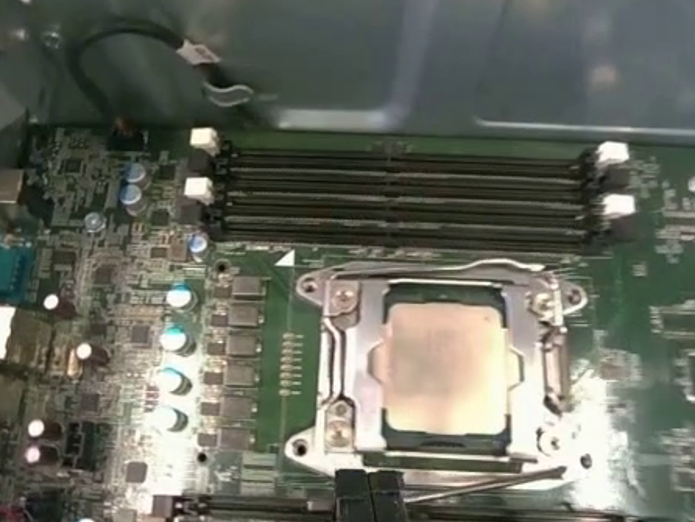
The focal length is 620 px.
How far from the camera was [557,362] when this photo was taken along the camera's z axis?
0.690ft

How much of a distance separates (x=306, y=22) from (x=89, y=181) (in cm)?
10.6

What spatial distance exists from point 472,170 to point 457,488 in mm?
113

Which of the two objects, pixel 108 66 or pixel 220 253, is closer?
pixel 108 66

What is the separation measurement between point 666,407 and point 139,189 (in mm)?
199

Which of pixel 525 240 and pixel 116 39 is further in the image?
pixel 525 240

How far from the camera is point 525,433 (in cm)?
20.1

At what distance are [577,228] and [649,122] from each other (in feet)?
0.16

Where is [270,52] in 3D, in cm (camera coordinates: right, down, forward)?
(-2.6, -6.9, 20.4)

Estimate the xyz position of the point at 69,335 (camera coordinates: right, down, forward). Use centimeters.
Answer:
(-9.8, 2.6, 21.4)

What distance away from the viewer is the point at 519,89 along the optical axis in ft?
0.71

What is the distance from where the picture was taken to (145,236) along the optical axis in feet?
0.74

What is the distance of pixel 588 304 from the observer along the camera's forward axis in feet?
0.73

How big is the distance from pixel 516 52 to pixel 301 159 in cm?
8.4

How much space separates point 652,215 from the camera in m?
0.23

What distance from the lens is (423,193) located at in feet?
0.76

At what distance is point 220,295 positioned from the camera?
0.719 ft

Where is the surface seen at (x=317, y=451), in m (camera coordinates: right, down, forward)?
(-0.010, 0.062, 0.202)

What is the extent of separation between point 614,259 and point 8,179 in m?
0.21

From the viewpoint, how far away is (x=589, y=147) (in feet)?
0.75
